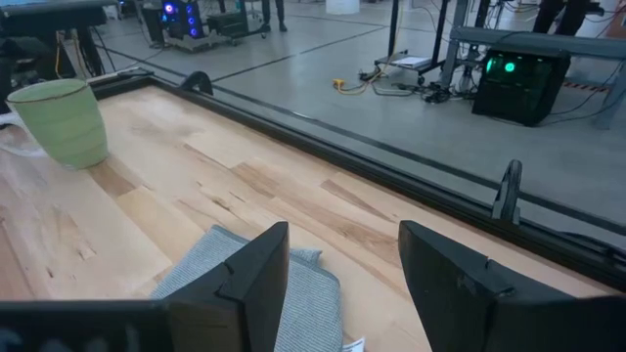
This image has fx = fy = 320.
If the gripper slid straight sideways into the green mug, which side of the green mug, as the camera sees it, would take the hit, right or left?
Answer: right
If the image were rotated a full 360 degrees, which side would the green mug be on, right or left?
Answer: left
